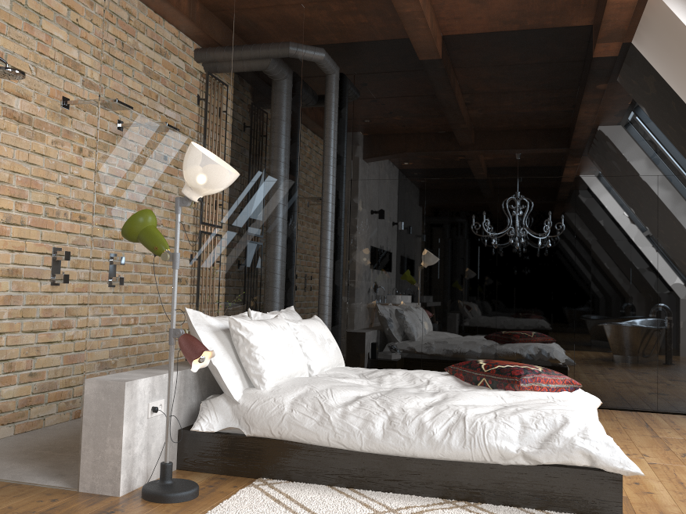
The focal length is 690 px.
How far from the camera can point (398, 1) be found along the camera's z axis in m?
5.27

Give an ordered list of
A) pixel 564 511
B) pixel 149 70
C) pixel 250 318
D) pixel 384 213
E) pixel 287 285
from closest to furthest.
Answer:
pixel 564 511 → pixel 149 70 → pixel 250 318 → pixel 287 285 → pixel 384 213

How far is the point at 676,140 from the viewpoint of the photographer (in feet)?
19.5

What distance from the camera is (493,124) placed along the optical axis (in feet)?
20.9

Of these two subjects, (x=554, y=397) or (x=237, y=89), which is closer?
(x=554, y=397)

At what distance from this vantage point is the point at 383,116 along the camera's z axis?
664cm

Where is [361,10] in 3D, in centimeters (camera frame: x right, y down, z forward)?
(16, -214, 600)

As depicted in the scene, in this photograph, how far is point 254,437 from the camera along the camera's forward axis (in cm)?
340

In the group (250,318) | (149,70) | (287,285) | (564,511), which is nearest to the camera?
(564,511)

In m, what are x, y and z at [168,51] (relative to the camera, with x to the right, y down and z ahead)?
(-0.95, -1.12, 3.74)

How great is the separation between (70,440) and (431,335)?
11.1 ft

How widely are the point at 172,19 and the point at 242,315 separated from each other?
5.74 ft

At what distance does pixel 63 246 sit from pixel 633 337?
461 cm

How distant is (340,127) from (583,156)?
2261mm

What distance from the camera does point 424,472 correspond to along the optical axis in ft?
10.4

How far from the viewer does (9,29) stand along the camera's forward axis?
13.2ft

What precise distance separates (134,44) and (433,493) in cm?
258

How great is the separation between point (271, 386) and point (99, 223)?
46.9 inches

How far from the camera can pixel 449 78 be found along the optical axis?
649cm

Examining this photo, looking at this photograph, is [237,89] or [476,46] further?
[476,46]

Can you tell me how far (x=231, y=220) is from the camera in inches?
180

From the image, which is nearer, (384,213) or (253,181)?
(253,181)

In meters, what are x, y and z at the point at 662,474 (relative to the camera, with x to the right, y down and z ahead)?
(1.71, 1.17, 3.78)
